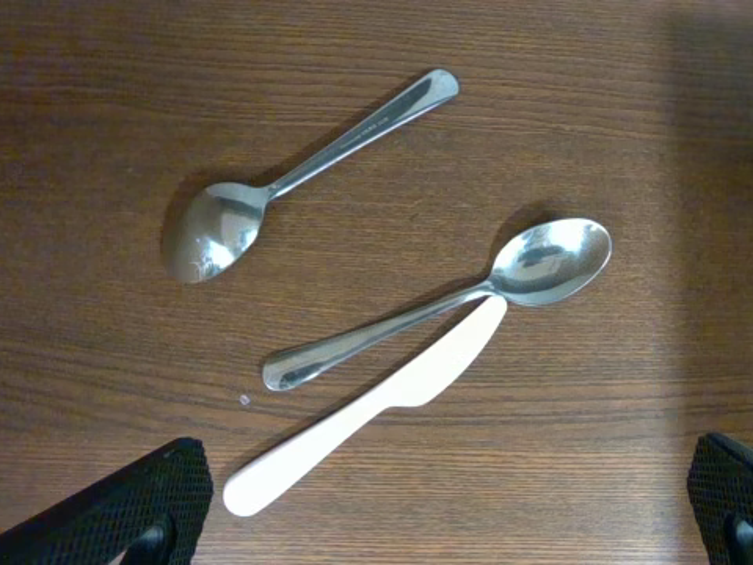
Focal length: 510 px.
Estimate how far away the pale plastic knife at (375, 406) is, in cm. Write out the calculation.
Physical span ≈ 17.2 cm
Opposite edges: (227, 509), (500, 321)
Span in pixels = sqrt((500 - 227)^2 + (509 - 321)^2) = 331 px
Distance from the camera = focal length * physical span / span in pixels = 510 * 17.2 / 331 = 26.5 cm
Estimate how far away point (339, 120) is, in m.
0.29
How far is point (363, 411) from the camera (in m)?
0.27
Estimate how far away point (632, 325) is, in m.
0.28
